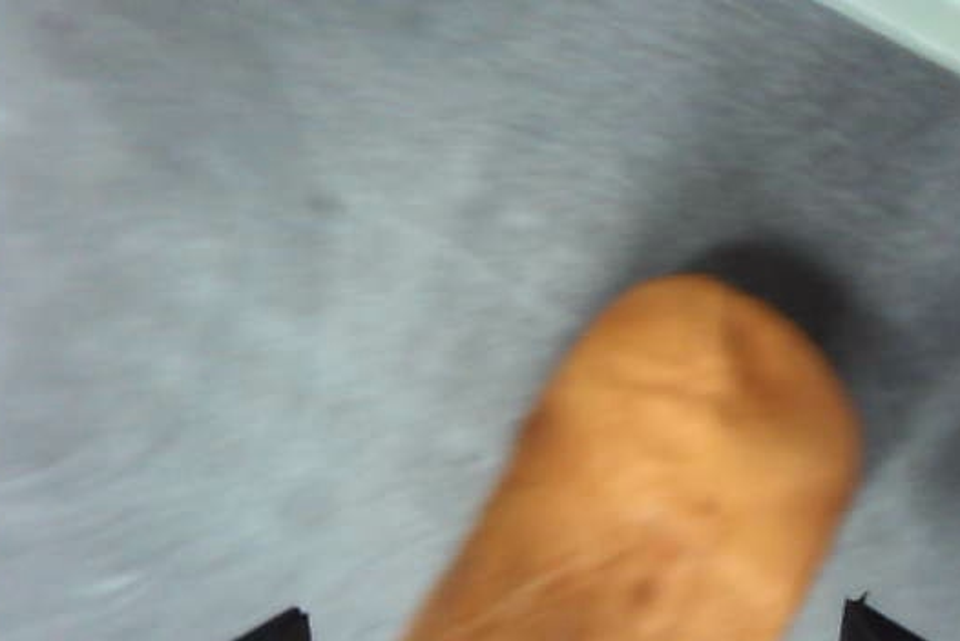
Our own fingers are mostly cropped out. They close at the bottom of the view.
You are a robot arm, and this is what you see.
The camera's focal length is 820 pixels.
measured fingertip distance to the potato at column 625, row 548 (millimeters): 16
